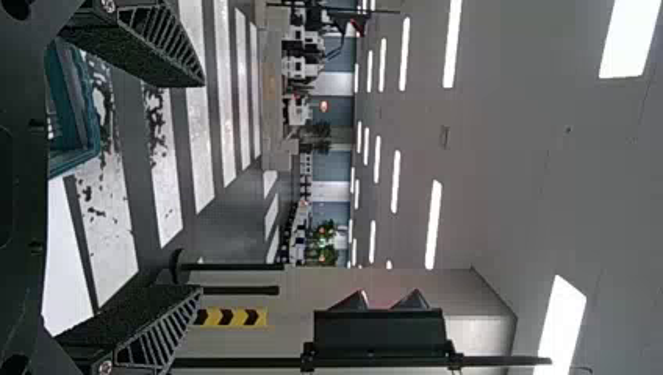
1. Does the camera see the point at (465, 57) from a shorter distance than the point at (113, 277)? (Y/N)
N.
2. What's the depth of the point at (641, 152) in this frame, in cm?
~158 centimeters.
3. Need the farther of the point at (160, 110) and the point at (277, 16) from the camera.
The point at (277, 16).
4. What's the z-distance of the point at (163, 221) from the camera, in cm?
~257 centimeters.
5. Need depth of the point at (189, 202) from the camera. Report lengths in cm.
~307 centimeters.
6. how far the point at (277, 16) from the point at (160, 110)
Report lengths in cm.
~443 centimeters.
